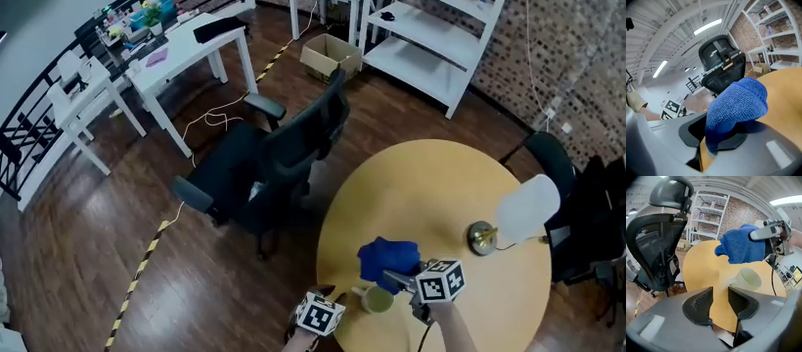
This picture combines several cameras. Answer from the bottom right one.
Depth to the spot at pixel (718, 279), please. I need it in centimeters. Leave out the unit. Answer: 21.8
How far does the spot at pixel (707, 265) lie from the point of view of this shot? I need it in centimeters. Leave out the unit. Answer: 27.5
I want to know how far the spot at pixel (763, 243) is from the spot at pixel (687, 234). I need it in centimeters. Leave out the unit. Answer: 215.9
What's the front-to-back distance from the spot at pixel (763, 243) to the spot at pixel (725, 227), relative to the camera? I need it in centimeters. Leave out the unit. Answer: 170.4
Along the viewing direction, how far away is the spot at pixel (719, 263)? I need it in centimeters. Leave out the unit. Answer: 30.3
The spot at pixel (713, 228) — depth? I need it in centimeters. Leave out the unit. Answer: 189.4
